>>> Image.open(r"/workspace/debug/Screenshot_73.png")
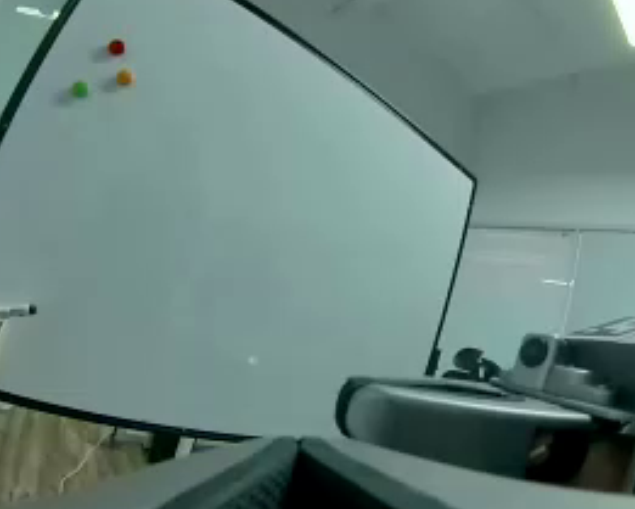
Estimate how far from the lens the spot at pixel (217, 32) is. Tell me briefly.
Maybe 656 millimeters.
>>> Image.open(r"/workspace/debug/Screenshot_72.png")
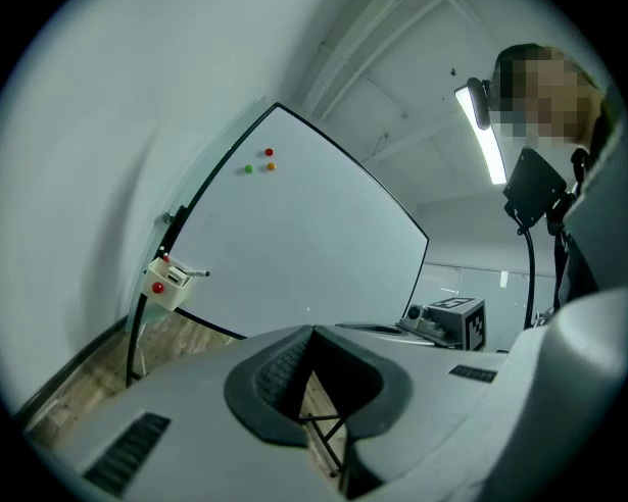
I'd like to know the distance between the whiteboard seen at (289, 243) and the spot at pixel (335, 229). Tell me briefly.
Straight line: 199 millimeters.
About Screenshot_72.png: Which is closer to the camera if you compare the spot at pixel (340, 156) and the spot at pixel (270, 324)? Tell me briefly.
the spot at pixel (270, 324)
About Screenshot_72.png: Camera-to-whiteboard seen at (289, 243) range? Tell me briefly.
544 millimeters from the camera.
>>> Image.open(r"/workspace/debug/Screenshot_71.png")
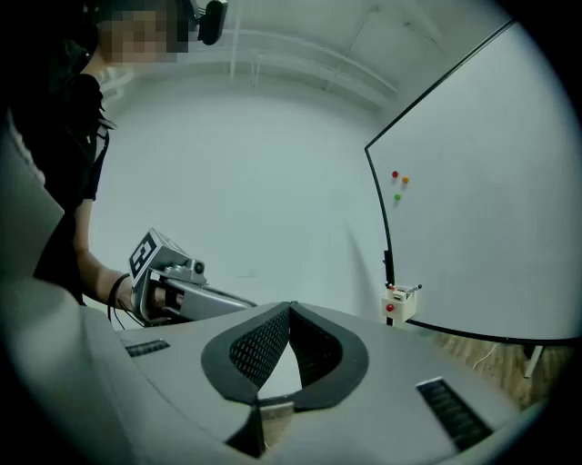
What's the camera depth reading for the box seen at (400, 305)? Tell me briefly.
I'd estimate 389 millimeters.
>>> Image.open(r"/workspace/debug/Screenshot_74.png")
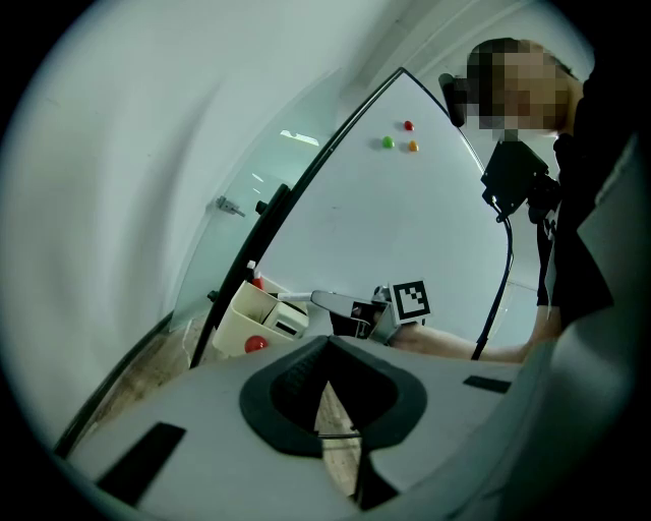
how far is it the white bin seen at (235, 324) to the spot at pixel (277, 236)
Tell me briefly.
About 165 millimeters, straight-line.
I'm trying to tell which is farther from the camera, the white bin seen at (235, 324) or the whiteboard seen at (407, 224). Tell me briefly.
It's the whiteboard.
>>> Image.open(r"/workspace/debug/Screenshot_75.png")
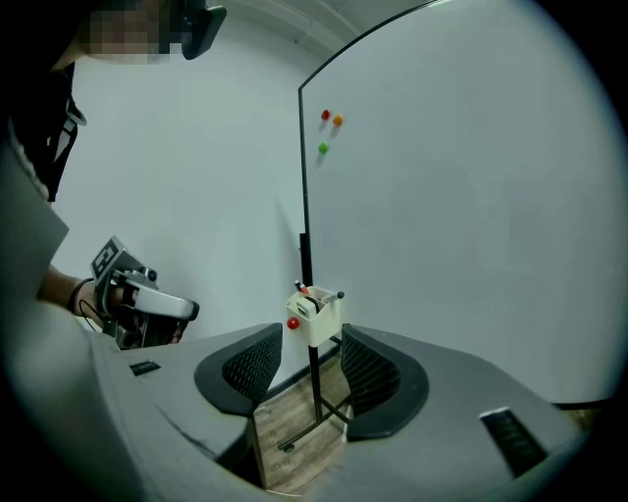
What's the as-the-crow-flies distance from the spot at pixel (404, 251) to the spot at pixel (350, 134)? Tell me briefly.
Just about 281 millimeters.
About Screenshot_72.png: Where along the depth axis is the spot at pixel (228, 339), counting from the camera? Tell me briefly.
It's 1625 millimeters away.
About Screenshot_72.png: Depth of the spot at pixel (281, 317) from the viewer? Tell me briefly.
Roughly 540 millimeters.
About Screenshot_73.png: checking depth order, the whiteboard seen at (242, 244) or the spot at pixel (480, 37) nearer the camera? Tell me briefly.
The whiteboard seen at (242, 244), I think.
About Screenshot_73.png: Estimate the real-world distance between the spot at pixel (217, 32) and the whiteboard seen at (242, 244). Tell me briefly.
Roughly 434 millimeters.
